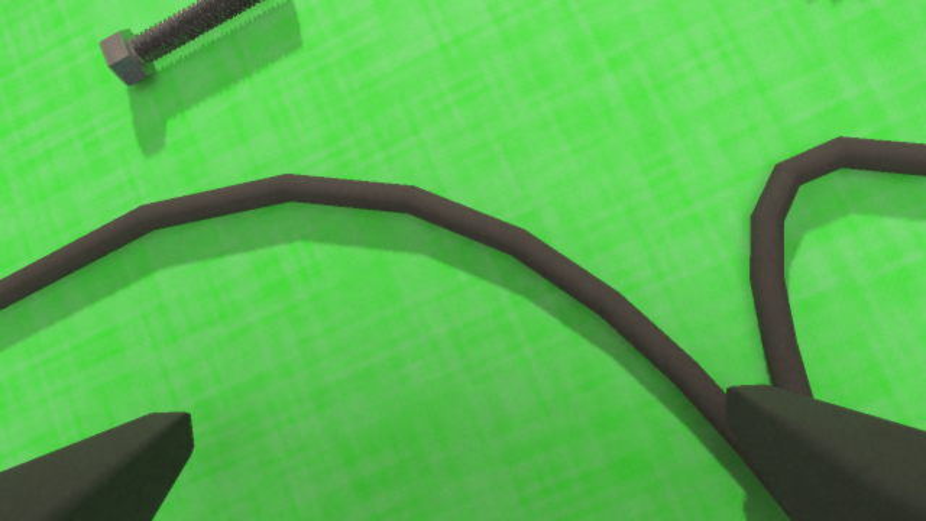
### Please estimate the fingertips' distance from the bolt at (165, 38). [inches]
3.6 inches.

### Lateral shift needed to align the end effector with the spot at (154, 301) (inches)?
2.3 inches to the left.

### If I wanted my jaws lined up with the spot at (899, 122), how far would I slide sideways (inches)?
2.9 inches to the right.

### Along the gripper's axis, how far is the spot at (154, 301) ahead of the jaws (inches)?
1.3 inches.

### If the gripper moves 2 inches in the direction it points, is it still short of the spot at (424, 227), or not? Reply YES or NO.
NO.

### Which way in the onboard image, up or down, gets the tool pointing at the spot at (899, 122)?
Up.

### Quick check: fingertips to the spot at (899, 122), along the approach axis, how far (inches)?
0.6 inches.

